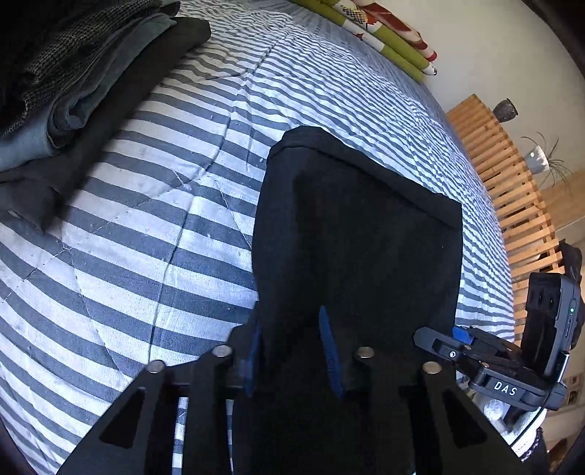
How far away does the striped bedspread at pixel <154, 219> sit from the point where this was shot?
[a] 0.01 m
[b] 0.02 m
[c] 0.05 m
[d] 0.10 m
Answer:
[d]
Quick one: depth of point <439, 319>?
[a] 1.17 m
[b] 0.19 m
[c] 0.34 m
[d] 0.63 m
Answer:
[b]
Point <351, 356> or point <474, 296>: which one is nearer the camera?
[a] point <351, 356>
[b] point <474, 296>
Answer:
[a]
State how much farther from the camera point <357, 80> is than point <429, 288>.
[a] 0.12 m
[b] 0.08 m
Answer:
[a]
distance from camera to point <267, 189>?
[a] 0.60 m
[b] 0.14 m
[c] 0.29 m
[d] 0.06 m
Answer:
[b]
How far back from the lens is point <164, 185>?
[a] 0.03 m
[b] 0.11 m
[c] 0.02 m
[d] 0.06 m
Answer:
[b]
